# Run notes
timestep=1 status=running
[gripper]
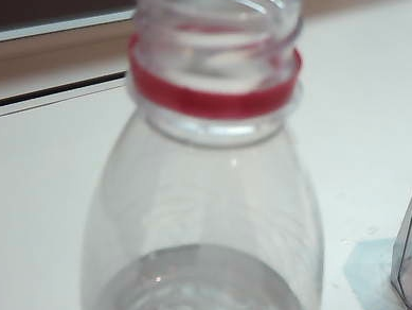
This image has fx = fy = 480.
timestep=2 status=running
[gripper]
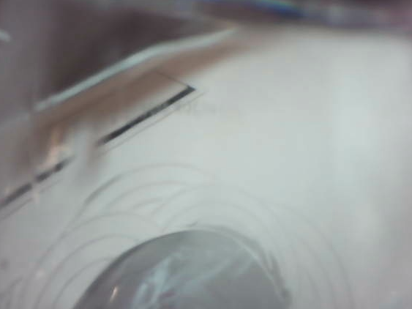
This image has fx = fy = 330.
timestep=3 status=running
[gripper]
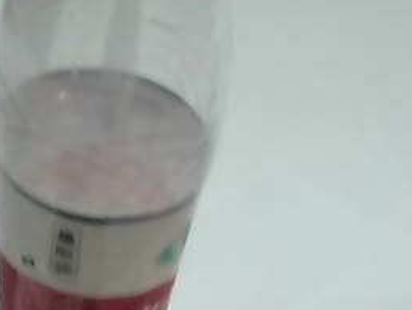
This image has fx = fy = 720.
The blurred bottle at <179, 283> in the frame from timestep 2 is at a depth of 9 in.
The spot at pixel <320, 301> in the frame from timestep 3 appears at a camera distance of 14 in.
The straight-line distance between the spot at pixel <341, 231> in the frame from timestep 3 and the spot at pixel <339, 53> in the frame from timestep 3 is 7 in.
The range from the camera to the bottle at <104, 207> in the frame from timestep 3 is 7 in.
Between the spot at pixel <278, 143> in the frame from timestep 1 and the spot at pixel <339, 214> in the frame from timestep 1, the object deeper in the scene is the spot at pixel <278, 143> in the frame from timestep 1.
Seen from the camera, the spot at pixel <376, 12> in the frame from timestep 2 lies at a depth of 20 in.
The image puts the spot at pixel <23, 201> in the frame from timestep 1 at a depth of 14 in.
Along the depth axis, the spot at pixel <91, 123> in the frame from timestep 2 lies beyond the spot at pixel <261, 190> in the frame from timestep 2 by 5 in.
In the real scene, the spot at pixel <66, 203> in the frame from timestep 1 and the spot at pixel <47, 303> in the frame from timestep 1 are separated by 4 in, point to point.
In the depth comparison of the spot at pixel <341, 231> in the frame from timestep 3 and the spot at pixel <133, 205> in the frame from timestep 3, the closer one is the spot at pixel <133, 205> in the frame from timestep 3.
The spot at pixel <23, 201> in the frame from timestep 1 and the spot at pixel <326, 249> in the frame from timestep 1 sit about 9 in from each other.
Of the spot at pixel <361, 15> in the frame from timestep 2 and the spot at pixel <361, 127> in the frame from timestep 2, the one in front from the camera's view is the spot at pixel <361, 127> in the frame from timestep 2.
